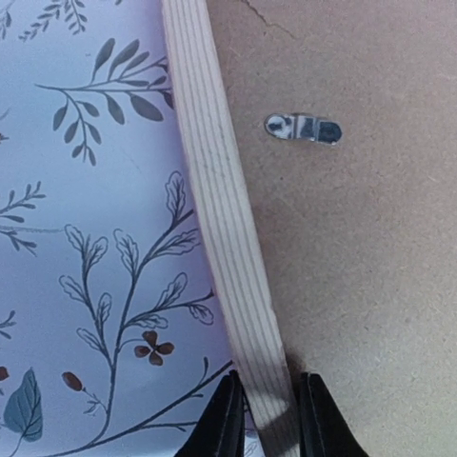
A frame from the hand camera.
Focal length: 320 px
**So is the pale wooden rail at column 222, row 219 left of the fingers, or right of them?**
Left, that's it.

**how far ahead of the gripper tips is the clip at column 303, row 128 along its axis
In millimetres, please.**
The clip at column 303, row 128 is 40 mm ahead.

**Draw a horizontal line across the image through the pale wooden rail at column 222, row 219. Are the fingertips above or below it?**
In the image, the fingertips are below the pale wooden rail at column 222, row 219.

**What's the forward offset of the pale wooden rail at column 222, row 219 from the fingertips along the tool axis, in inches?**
0.6 in more.

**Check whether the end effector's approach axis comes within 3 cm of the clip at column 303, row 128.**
Nope

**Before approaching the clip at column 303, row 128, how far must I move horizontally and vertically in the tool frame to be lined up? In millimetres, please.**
Shift 10 mm to the right and 72 mm up.

